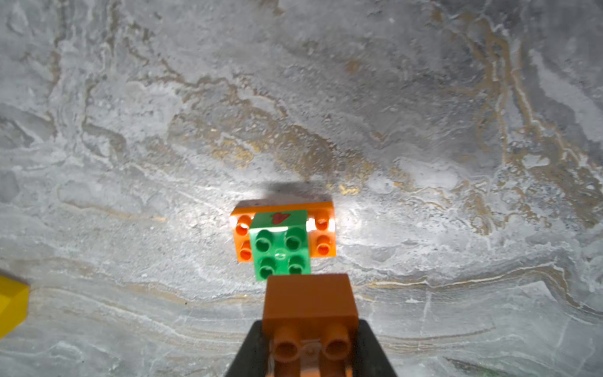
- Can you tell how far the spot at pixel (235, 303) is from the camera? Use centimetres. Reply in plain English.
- Seen from the camera, the spot at pixel (235, 303) lies at a depth of 19.1 centimeters.
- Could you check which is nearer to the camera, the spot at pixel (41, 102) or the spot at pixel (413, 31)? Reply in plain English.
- The nearer to the camera, of the spot at pixel (41, 102) and the spot at pixel (413, 31), is the spot at pixel (413, 31).
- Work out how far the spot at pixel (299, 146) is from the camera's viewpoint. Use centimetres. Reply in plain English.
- The spot at pixel (299, 146) has a depth from the camera of 15.4 centimeters.
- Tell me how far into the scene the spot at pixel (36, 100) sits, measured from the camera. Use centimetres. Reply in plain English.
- The z-distance from the camera to the spot at pixel (36, 100) is 15.4 centimeters.
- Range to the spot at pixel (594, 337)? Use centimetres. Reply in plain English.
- The estimated depth of the spot at pixel (594, 337) from the camera is 18.5 centimeters.
